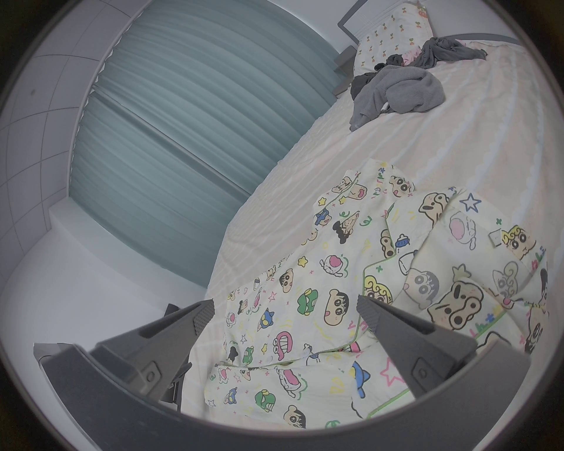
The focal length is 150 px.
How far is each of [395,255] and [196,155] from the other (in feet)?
5.268

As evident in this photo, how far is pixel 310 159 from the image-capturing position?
603mm

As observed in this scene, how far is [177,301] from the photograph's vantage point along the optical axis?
5.568 feet

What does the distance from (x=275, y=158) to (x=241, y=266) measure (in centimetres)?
112.5

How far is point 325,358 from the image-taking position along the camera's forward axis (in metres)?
0.145

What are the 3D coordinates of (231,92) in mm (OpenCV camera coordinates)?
(-438, -1151, 1014)

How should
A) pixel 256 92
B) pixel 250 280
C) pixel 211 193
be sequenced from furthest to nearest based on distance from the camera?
pixel 211 193
pixel 256 92
pixel 250 280

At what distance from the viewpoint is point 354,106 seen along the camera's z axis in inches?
16.85

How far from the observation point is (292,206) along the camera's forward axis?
0.502 meters

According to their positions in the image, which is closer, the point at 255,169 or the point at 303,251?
the point at 303,251

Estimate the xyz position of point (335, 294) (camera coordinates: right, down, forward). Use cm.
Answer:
(8.0, 10.2, 20.7)

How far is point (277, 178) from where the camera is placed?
88.9 centimetres

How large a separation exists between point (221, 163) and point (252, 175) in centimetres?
32.7

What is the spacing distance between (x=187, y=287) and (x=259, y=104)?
2.420 meters

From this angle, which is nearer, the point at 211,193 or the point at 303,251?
the point at 303,251

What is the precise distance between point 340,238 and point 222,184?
1430 millimetres

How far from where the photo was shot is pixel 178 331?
5.2cm

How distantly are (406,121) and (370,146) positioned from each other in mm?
112

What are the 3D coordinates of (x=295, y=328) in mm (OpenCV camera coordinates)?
(23, 175, 229)

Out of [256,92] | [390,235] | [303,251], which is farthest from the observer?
[256,92]

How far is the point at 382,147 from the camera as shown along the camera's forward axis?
284mm

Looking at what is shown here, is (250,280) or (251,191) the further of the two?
(251,191)

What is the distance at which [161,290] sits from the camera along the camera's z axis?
164.0 cm
